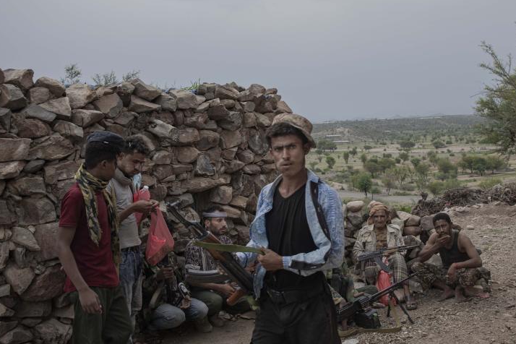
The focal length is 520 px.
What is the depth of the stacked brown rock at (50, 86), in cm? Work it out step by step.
Edges: (38, 78), (65, 94)
Physical size ≈ 29.5 cm
Apparent size = sqrt((65 - 38)^2 + (94 - 78)^2) = 31 px
Depth = focal length * physical size / apparent size = 520 * 29.5 / 31 = 494.8 cm
